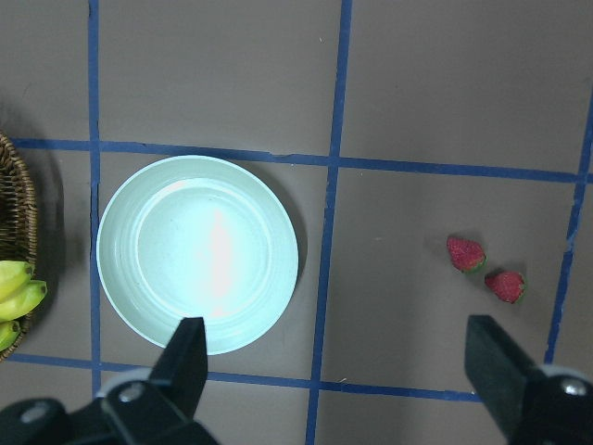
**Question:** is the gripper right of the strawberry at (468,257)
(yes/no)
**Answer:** No

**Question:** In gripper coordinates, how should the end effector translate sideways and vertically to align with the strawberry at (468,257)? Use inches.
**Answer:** 5.4 in to the right, 1.8 in down

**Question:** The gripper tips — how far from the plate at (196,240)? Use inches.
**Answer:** 11.8 in

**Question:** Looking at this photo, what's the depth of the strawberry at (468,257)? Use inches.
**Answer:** 15.9 in

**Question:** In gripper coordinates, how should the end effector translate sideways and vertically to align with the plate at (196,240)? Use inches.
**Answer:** 4.9 in to the left, 1.5 in down

